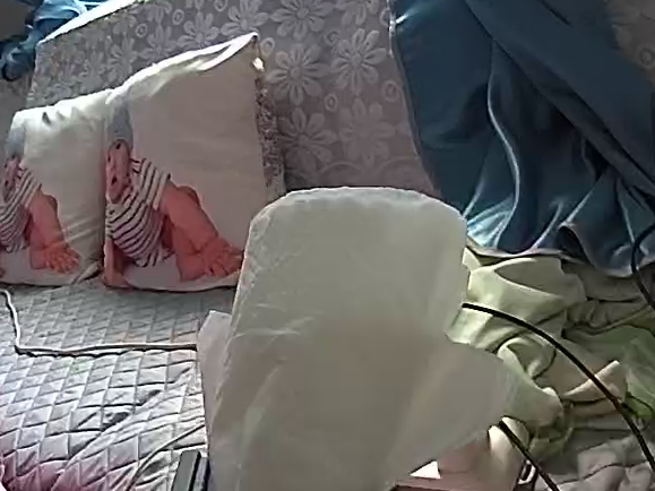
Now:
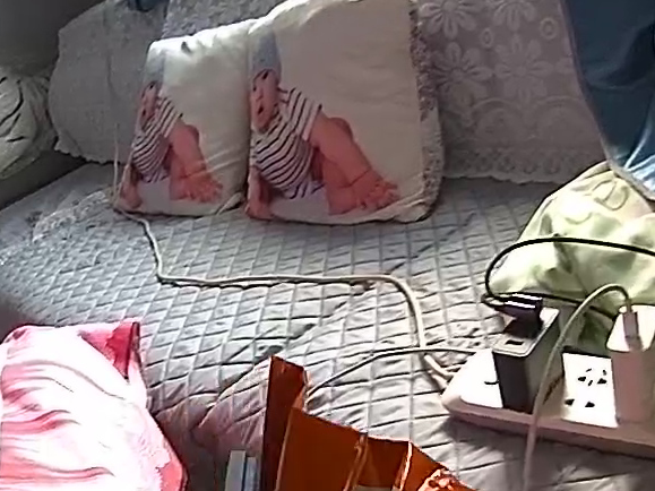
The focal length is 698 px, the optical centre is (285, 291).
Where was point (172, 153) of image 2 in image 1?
[32, 223]
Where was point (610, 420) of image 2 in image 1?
[434, 471]
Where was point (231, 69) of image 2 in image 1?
[87, 139]
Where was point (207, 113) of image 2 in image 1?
[65, 184]
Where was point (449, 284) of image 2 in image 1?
hidden
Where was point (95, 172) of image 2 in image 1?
out of view
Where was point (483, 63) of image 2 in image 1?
[328, 128]
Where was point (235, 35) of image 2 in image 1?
[92, 105]
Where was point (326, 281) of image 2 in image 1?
[172, 347]
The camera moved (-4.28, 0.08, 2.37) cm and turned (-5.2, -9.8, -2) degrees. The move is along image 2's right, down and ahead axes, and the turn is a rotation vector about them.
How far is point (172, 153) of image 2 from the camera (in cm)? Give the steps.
Match in image 1: (32, 223)
Lens distortion: too large to triangulate
Depth ~ 133.4 cm
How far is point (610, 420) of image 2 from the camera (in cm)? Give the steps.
Match in image 1: (434, 471)
Lens distortion: too large to triangulate
Depth ~ 44.5 cm
